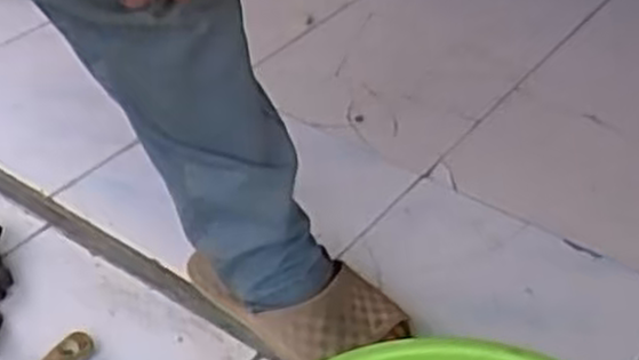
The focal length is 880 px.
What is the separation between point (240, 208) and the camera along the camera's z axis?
758mm

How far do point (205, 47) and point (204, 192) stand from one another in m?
0.13

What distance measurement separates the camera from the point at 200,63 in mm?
709

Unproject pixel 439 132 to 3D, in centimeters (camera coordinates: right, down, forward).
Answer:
(15.1, -6.0, 112.2)

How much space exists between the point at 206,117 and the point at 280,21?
64.6 centimetres

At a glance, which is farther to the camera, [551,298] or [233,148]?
[551,298]

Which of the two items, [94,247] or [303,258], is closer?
[303,258]

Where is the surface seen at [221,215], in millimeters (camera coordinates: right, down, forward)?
(-86, 31, 767)

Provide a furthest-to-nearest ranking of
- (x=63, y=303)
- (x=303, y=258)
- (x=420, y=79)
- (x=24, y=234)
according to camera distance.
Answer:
1. (x=420, y=79)
2. (x=24, y=234)
3. (x=63, y=303)
4. (x=303, y=258)

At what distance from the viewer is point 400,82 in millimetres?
1220

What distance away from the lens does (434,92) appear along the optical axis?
1.21m

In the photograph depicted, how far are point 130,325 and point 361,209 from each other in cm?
28.4

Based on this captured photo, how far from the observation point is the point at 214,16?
2.298ft

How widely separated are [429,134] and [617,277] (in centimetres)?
29.8

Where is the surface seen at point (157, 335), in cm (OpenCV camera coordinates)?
(-16.0, 15.3, 86.1)

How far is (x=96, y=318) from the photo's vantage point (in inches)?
34.52

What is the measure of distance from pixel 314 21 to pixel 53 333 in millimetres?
680

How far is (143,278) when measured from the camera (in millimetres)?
910

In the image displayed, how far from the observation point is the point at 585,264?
95.0 centimetres

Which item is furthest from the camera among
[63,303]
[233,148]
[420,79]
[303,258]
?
[420,79]

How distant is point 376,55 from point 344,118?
188mm

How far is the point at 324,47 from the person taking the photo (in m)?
1.32

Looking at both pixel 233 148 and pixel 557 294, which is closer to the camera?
pixel 233 148
